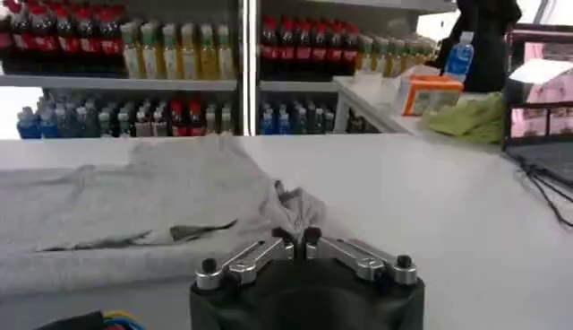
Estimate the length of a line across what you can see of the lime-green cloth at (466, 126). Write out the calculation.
Actual span ≈ 9.0 cm
Edges: (460, 102), (470, 140)
Apparent span = √((470 - 460)² + (140 - 102)²) = 39 px
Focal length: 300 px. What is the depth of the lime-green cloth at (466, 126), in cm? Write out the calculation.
Distance = focal length × actual span / apparent span = 300 × 9.0 / 39 = 69.2 cm
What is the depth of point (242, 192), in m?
0.385
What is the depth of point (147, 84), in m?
1.181
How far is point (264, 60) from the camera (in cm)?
125.6
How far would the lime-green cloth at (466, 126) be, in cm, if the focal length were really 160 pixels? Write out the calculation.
Distance = focal length × actual span / apparent span = 160 × 9.0 / 39 = 36.9 cm
